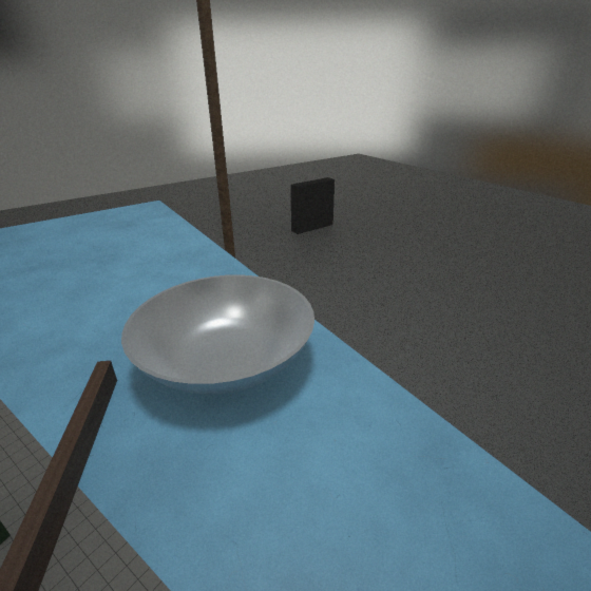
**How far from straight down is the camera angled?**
59 deg

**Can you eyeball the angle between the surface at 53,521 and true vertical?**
0 deg

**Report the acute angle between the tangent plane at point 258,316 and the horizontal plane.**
41 deg

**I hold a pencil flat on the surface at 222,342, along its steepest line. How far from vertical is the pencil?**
90 deg

